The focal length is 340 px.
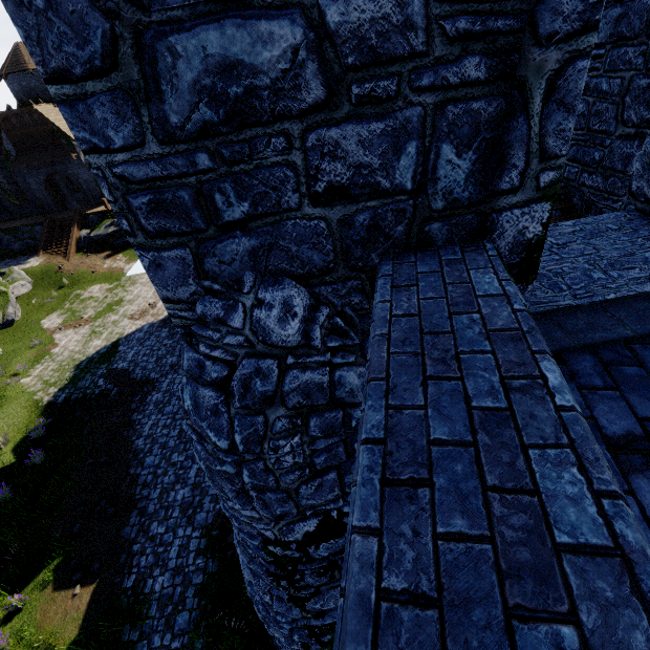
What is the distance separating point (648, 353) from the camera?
9.55ft

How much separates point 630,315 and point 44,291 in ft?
120

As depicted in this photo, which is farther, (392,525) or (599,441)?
(599,441)

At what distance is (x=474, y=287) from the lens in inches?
92.6

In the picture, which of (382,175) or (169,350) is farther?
(169,350)

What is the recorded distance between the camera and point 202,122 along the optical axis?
7.44 ft

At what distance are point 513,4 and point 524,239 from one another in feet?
5.00

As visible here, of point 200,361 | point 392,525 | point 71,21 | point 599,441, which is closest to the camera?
point 392,525

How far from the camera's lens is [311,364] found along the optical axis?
10.5 feet

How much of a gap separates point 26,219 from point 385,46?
154 feet

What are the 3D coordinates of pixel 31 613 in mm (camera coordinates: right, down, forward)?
(-9015, 8886, 10349)

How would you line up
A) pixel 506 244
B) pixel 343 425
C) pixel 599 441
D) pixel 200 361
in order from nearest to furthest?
pixel 599 441
pixel 506 244
pixel 200 361
pixel 343 425

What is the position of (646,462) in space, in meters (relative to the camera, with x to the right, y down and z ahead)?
(2.15, 0.92, 2.22)

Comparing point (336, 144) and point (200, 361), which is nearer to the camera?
point (336, 144)

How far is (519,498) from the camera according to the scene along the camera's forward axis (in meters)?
1.23

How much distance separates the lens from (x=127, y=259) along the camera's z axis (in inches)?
1277

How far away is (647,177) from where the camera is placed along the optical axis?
469 centimetres

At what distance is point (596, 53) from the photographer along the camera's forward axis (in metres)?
6.90

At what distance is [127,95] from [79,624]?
14.4 meters

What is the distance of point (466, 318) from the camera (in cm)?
210

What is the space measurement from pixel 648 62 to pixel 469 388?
8.26m

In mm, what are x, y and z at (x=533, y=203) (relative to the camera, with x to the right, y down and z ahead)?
(1613, -939, 2593)

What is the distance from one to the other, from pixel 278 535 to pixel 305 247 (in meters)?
3.57
